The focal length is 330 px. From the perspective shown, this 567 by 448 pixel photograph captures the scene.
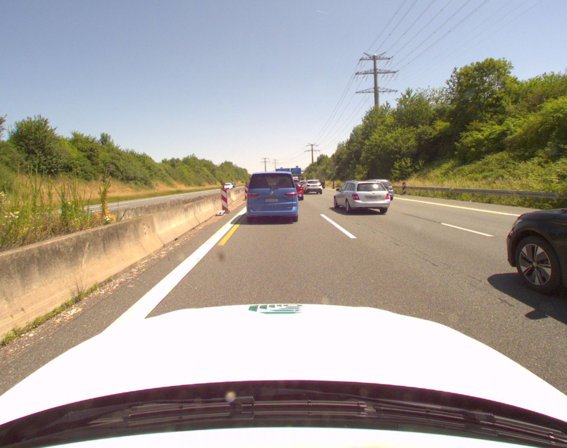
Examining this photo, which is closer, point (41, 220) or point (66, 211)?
point (41, 220)

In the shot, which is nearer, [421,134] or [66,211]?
[66,211]

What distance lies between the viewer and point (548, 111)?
2301cm

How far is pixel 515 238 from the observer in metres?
4.86

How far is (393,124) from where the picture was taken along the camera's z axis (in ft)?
158

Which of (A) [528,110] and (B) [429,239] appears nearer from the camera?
(B) [429,239]

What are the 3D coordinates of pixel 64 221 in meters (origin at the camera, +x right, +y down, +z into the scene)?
(-3.53, -0.06, 5.26)

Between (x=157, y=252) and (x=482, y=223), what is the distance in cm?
1016

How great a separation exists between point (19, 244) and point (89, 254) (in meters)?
1.10

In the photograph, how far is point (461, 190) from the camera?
23.3 meters

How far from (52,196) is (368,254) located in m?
5.82

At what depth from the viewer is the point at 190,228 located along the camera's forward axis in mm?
10286

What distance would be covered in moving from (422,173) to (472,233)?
32289mm

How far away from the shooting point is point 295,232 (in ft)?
31.5

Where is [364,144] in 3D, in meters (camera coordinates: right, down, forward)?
(16.23, -16.13, 66.47)

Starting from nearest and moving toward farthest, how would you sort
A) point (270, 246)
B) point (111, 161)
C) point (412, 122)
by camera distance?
point (270, 246)
point (412, 122)
point (111, 161)

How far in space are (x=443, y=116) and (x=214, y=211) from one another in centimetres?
3804

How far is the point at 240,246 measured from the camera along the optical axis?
7.78 metres

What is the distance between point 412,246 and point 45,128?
149 feet

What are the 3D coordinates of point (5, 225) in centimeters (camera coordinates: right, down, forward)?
(-352, 1, 411)

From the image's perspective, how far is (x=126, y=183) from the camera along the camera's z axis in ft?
188

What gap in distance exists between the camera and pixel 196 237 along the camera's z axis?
9.11 meters

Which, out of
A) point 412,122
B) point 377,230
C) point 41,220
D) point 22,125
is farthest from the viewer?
point 412,122
